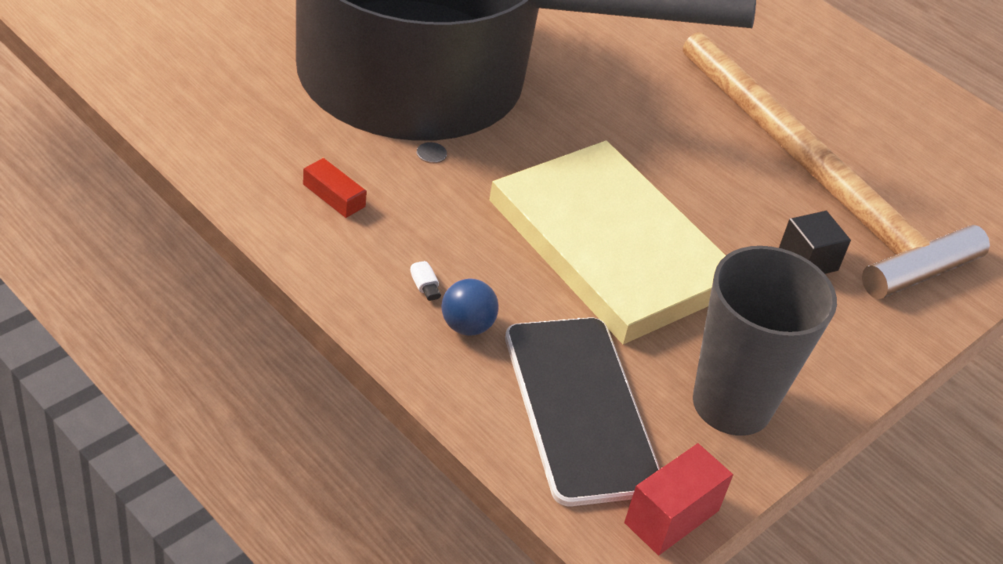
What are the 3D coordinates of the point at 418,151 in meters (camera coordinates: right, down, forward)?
(-0.066, -0.104, 1.121)

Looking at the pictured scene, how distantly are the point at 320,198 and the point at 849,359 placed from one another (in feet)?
1.346

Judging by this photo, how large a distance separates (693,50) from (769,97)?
0.090 m

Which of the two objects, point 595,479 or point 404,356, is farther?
point 404,356

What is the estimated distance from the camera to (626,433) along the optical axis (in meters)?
0.935

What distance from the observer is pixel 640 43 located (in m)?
1.269

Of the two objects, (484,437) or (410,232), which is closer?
(484,437)

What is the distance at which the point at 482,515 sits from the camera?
1.942m

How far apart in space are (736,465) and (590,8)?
0.384m

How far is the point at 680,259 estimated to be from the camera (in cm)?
104.2

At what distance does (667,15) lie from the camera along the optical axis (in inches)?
42.82

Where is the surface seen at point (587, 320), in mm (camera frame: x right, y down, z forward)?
(61, 28, 1004)

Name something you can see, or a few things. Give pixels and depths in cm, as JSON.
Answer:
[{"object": "plug", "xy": [425, 280], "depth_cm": 100.8}, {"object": "hammer", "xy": [842, 183], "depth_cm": 112.9}]

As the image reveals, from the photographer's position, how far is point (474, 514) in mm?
1942

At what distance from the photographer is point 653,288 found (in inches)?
40.05

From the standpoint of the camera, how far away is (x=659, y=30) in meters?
1.287

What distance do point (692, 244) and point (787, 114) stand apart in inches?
7.56

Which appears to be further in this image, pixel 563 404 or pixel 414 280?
pixel 414 280
